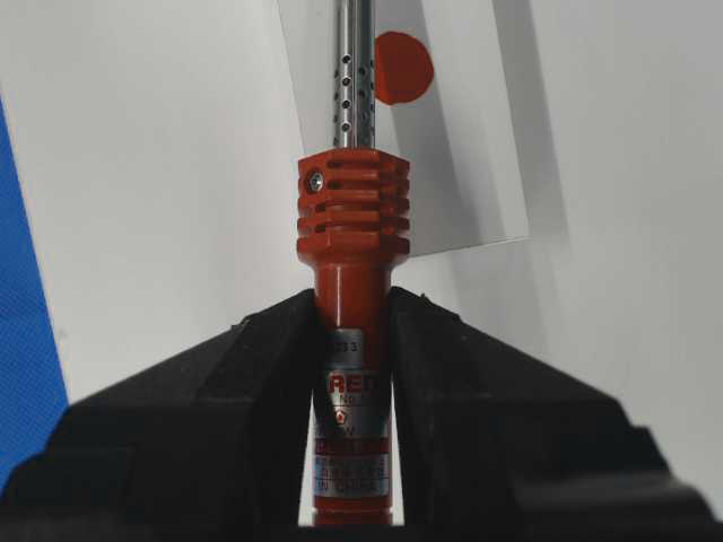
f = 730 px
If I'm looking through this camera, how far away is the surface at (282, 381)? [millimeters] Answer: Roughly 107 mm.
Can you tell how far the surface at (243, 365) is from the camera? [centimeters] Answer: Roughly 10.0 cm.
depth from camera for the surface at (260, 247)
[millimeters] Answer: Roughly 214 mm.
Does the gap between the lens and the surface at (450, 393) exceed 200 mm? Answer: No.
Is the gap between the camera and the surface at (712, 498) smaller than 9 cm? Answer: No.
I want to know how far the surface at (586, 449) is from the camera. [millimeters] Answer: Roughly 75 mm.
